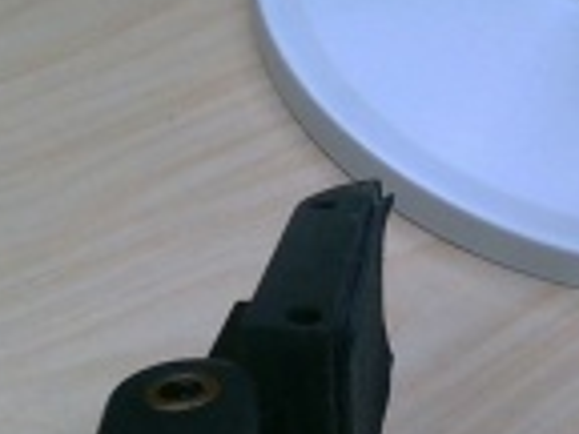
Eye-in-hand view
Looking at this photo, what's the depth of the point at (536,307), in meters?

0.197 m.

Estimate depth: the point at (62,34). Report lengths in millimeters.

250 mm.

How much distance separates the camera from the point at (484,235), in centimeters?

20.2 cm.

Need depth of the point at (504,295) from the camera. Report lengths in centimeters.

20.0 cm.

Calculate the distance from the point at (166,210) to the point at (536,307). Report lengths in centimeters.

8.9 cm.

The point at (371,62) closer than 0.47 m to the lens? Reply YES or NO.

YES.

